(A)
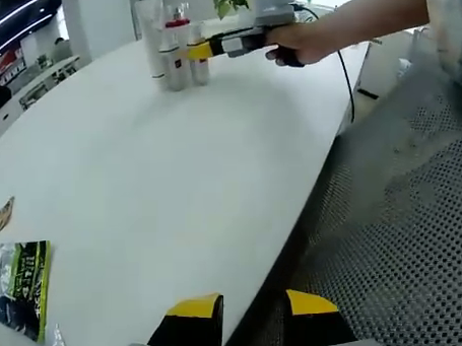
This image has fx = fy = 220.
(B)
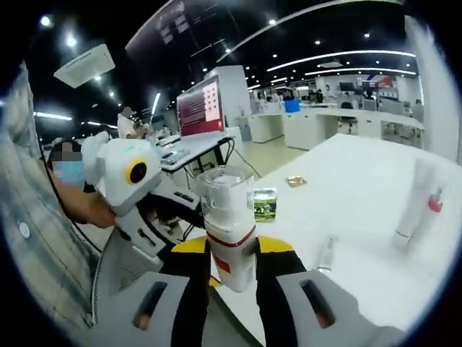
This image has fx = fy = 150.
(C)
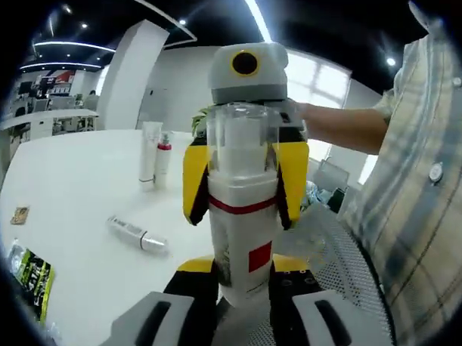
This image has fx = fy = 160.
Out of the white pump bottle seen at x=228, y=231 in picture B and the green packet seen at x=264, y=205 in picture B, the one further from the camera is the green packet.
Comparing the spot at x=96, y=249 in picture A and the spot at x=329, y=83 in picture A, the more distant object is the spot at x=329, y=83 in picture A.
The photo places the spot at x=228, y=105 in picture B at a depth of 437 centimeters.
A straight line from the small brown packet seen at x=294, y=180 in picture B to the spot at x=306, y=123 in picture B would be 235 centimeters long.
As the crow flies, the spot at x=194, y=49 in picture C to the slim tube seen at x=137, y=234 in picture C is 358 centimeters.
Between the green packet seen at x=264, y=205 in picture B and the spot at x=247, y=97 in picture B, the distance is 480 centimeters.
